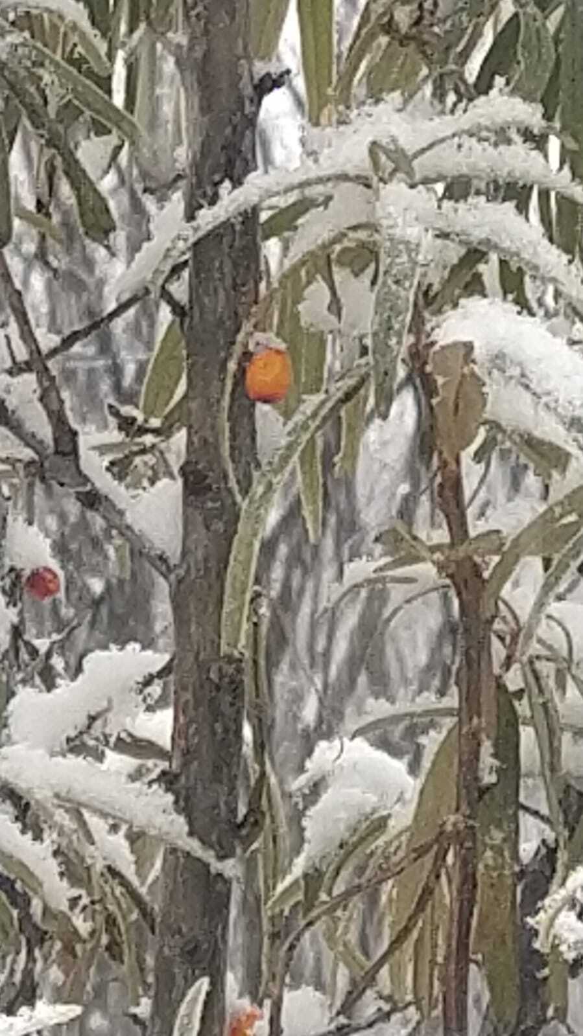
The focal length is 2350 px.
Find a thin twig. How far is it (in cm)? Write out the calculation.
Location: (404, 927)
Edge pixels: (345, 1014), (449, 838)
Size in pixels = √((449 − 345)² + (1014 − 838)²) = 204 px
Real size ≈ 4.1 cm
Depth = focal length × real size ÷ size in pixels = 2350 × 4.1 ÷ 204 = 47.2 cm
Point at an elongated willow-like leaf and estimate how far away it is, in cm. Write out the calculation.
Location: (266, 497)
Edge pixels: (221, 648), (360, 361)
Size in pixels = √((360 − 221)² + (648 − 361)²) = 319 px
Real size ≈ 5.8 cm
Depth = focal length × real size ÷ size in pixels = 2350 × 5.8 ÷ 319 = 42.7 cm
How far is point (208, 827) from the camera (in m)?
0.477
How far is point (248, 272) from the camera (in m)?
0.459
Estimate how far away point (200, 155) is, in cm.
46.0
